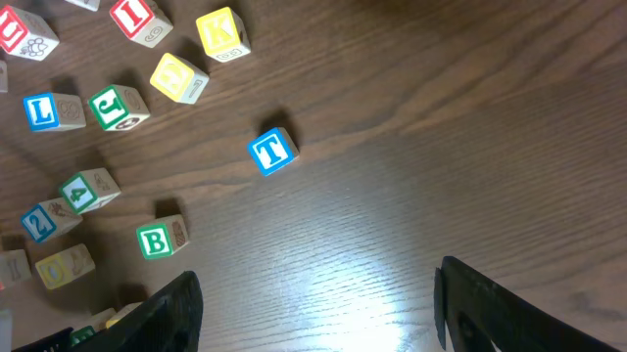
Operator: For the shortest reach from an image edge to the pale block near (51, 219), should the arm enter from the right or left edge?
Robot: Left.
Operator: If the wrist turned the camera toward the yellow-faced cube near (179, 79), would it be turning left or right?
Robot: Left.
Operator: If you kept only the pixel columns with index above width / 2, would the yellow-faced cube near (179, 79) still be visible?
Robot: No.
